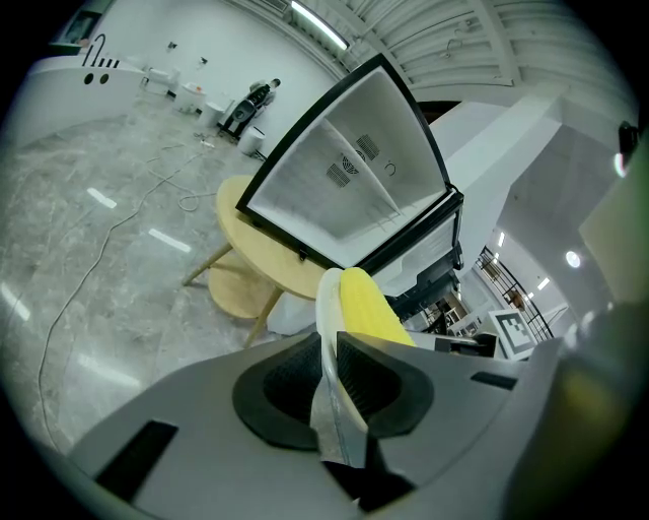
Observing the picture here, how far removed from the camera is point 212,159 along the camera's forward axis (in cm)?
156.2

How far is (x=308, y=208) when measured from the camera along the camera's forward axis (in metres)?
0.576

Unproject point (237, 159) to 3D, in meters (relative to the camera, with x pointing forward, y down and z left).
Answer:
(2.103, -1.672, 1.492)

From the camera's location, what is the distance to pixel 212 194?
1267mm

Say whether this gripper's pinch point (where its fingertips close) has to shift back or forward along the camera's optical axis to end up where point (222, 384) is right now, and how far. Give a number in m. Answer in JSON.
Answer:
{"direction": "back", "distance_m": 0.071}

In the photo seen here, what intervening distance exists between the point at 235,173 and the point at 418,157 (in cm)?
232.8

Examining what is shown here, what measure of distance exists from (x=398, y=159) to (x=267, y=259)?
56.8cm

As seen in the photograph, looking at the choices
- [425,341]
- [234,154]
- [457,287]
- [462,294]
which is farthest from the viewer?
[462,294]

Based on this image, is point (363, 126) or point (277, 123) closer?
point (363, 126)

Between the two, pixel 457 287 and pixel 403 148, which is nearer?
pixel 403 148

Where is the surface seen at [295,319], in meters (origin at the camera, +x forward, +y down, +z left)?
(0.889, 0.369, 0.188)

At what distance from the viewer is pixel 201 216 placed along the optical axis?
103.4cm

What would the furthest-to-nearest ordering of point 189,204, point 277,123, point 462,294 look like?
1. point 462,294
2. point 277,123
3. point 189,204

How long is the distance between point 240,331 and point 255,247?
0.760 m

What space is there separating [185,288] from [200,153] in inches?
74.98

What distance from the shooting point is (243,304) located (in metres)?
0.667

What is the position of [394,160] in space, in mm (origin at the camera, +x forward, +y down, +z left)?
(489, -369, -257)

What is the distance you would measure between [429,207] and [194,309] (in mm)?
1172

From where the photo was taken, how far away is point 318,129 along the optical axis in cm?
39.3

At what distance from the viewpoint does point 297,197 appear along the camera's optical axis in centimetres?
53.7

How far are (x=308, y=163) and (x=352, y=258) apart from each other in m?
0.364

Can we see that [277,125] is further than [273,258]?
Yes

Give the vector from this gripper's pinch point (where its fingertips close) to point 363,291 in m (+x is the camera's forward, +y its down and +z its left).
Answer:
(0.033, -0.022, -0.028)

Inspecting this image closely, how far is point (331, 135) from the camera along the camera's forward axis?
1.137 feet

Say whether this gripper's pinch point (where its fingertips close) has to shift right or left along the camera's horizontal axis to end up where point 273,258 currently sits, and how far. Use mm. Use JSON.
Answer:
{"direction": "left", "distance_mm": 140}

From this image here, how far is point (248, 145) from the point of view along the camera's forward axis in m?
2.411

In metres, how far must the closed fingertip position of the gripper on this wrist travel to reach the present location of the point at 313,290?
0.302
